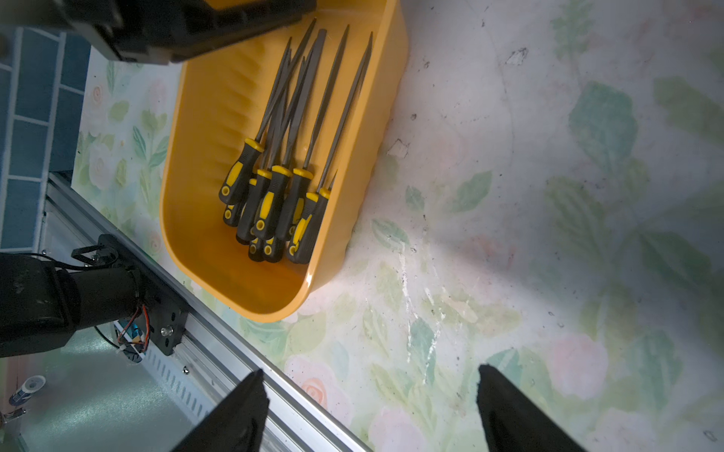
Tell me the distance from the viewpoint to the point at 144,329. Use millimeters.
321
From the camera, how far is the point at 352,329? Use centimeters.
22.2
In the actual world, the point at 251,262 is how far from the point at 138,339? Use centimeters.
24.2
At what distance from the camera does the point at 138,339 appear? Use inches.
13.3
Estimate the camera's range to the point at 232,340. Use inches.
11.0
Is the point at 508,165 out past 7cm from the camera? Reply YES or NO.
YES
